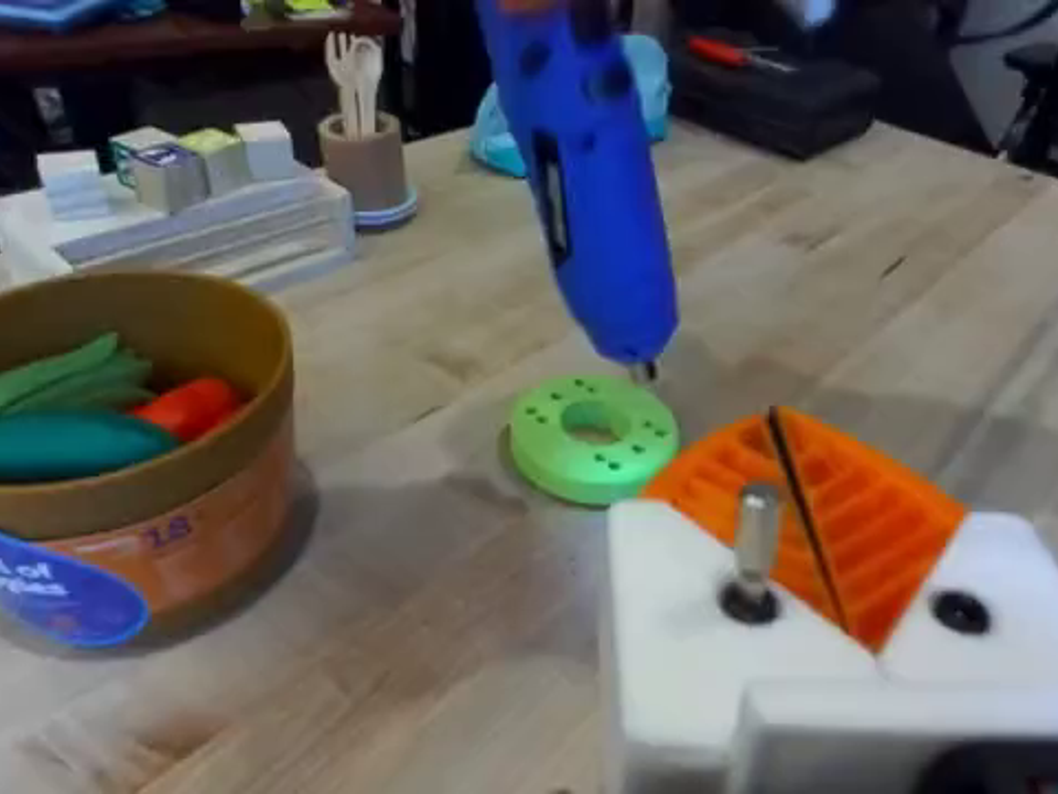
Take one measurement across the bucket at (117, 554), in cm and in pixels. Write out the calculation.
Real size: about 15.2 cm
Edge pixels: (81, 276), (81, 647)
Size in pixels = 647 - 276 = 371 px
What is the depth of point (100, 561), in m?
0.270
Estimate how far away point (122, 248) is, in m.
0.469
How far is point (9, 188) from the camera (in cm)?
238.4
